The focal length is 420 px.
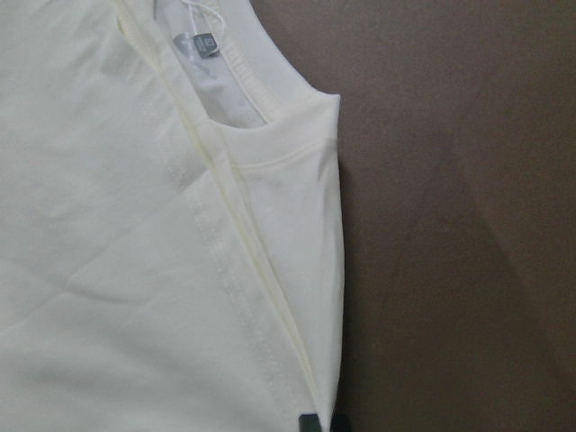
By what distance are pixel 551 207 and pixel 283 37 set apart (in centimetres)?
16.6

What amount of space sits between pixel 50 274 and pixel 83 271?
0.86 inches

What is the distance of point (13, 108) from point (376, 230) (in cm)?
23.5

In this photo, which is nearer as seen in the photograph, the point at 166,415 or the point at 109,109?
the point at 166,415

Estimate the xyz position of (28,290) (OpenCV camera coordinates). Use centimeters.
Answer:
(-15.6, 4.5, 24.8)

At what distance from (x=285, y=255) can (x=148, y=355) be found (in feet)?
0.310

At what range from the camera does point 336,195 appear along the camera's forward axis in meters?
0.209

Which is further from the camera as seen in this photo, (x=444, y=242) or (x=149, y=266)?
(x=149, y=266)

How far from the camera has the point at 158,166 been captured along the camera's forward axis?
0.787ft

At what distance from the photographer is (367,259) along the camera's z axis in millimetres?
214

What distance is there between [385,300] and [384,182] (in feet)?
0.198

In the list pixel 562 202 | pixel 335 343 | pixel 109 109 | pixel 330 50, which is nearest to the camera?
pixel 335 343

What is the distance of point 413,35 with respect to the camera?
0.222 meters

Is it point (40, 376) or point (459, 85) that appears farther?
point (40, 376)

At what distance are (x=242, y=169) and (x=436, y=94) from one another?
109mm

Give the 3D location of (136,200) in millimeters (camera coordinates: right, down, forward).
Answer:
(-89, -8, 241)

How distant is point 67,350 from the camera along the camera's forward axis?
23.4 centimetres

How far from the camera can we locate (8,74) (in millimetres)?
264

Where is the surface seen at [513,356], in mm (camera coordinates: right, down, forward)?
(106, 67, 197)

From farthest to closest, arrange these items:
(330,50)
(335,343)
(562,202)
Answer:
(330,50), (562,202), (335,343)

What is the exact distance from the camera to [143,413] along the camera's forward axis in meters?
0.218

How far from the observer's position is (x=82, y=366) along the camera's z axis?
230mm

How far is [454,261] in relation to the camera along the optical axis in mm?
206
